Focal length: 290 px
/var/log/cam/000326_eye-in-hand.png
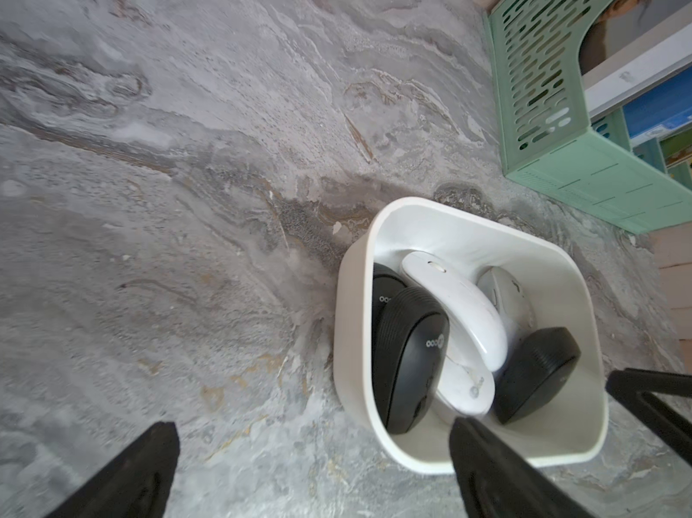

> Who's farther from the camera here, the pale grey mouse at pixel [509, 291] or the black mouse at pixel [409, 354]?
The pale grey mouse.
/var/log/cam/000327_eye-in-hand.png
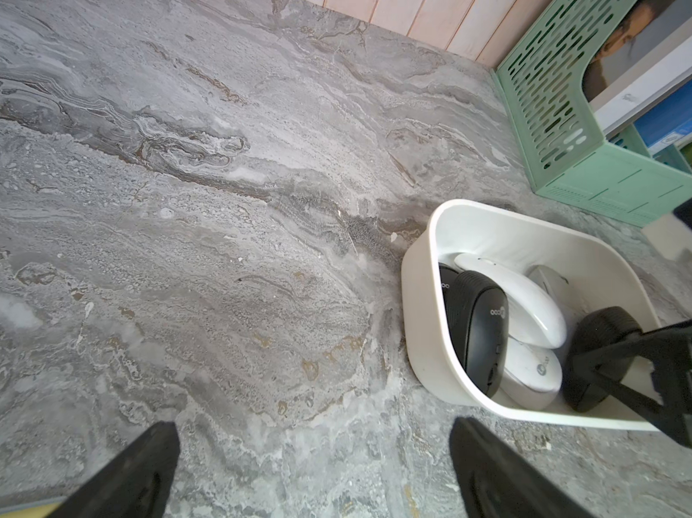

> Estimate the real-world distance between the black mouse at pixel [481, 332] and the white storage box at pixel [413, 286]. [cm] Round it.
6 centimetres.
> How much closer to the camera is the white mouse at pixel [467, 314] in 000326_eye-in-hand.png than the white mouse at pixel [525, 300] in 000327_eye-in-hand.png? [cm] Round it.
3 centimetres.
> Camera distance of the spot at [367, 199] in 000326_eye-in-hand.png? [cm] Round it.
27 centimetres.
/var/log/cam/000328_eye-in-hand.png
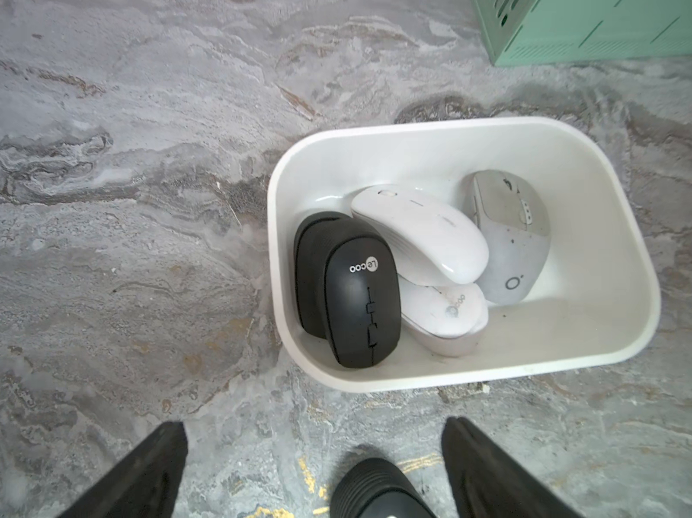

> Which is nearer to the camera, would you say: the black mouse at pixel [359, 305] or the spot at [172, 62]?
The black mouse at pixel [359, 305].
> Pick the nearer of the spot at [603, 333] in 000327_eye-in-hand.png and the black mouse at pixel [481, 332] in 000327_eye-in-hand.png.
The black mouse at pixel [481, 332] in 000327_eye-in-hand.png.
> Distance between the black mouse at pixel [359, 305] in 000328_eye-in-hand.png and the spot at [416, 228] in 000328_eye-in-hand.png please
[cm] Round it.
7 centimetres.
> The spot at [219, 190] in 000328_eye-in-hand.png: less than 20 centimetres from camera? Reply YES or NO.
NO.
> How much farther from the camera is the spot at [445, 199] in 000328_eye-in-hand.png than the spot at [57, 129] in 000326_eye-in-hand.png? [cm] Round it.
11 centimetres.
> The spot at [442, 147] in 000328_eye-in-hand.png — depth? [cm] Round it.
24 centimetres.
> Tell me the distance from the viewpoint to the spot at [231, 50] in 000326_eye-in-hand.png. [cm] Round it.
24 centimetres.
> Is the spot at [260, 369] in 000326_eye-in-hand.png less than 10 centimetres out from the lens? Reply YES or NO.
NO.
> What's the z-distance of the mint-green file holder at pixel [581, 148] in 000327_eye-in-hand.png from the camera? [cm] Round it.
39 centimetres.
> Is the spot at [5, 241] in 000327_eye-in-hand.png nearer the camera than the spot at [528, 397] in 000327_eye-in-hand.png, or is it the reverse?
The spot at [5, 241] in 000327_eye-in-hand.png.
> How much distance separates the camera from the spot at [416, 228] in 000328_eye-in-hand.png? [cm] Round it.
21 centimetres.
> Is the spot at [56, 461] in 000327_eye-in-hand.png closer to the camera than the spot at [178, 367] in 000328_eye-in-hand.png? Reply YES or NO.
YES.
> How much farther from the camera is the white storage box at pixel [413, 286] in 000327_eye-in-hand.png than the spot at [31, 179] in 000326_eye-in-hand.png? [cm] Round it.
9 centimetres.
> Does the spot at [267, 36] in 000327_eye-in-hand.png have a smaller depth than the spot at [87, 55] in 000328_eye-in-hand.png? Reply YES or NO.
NO.
